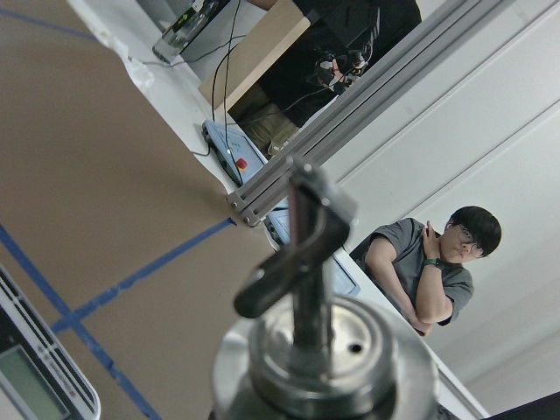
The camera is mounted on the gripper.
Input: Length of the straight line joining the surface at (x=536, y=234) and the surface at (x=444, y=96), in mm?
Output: 946 mm
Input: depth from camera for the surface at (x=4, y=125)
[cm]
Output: The surface at (x=4, y=125) sits about 47.1 cm away.
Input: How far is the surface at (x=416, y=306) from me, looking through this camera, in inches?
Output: It's roughly 58.9 in from the lens.
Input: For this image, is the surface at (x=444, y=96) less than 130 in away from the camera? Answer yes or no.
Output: yes
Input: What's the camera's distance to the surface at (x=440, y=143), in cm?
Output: Its depth is about 232.9 cm.
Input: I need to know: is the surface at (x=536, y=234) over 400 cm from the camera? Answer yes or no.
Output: no
